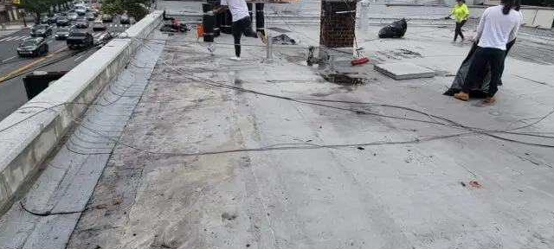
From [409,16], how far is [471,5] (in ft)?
16.7

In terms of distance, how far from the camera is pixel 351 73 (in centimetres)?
696

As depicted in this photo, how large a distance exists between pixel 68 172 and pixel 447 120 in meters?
4.25

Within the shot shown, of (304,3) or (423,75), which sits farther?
(304,3)

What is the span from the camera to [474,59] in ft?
17.6

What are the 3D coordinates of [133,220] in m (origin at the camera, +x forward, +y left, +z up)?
(2.65, 0.99, -0.68)

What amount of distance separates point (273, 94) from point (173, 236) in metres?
3.26

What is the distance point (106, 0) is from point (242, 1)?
42.2 m

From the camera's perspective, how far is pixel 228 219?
8.67 ft

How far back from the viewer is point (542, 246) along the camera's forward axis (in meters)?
2.31

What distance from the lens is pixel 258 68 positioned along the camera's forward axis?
7.05 m

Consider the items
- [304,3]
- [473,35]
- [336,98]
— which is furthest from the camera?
[304,3]

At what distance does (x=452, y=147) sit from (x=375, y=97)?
73.3 inches

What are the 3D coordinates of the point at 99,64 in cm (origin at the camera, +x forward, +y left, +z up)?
(546, 251, 87)

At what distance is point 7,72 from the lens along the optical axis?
27.3 m

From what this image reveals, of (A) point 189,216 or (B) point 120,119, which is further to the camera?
(B) point 120,119

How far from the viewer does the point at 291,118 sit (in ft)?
14.9

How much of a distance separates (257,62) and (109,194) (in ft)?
16.4

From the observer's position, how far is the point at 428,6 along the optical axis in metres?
17.3

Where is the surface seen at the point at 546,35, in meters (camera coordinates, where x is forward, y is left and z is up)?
(12.49, -9.96, 3.28)

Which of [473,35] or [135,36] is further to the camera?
[473,35]

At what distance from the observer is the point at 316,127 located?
4.29 m

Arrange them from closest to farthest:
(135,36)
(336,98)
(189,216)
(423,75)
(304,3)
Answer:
1. (189,216)
2. (336,98)
3. (423,75)
4. (135,36)
5. (304,3)
